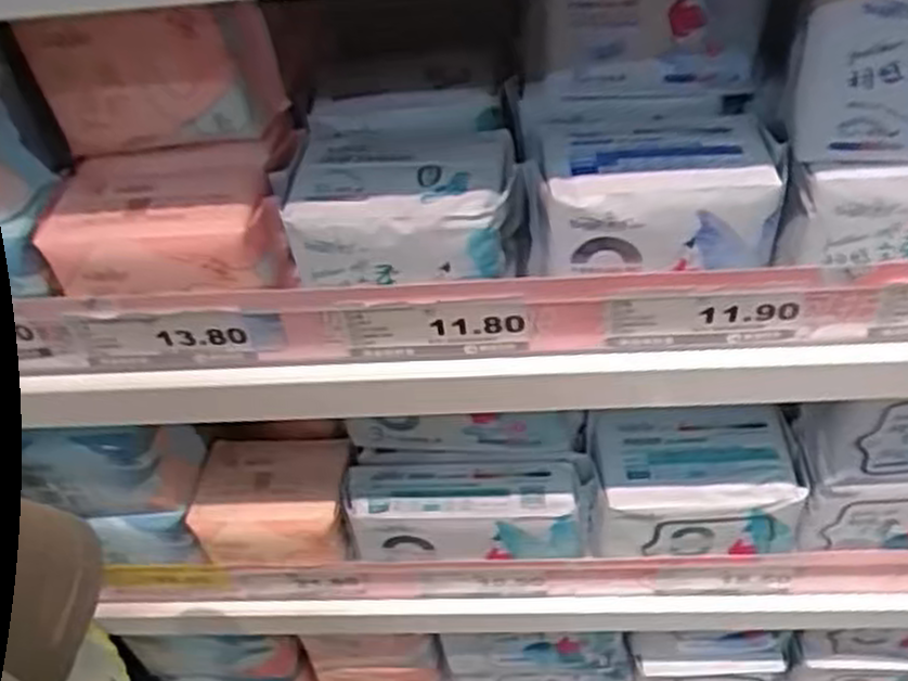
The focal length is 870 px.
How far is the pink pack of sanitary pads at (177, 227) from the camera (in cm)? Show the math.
Edge pixels: (33, 234), (279, 216)
Actual span: about 12.0 cm
Span in pixels = sqrt((279 - 33)^2 + (234 - 216)^2) = 247 px
Depth = focal length * actual span / span in pixels = 870 * 12.0 / 247 = 42.3 cm
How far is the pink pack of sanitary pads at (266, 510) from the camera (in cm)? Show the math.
Edge pixels: (185, 518), (341, 518)
Actual span: about 10.8 cm
Span in pixels = 341 - 185 = 156 px
Depth = focal length * actual span / span in pixels = 870 * 10.8 / 156 = 60.2 cm
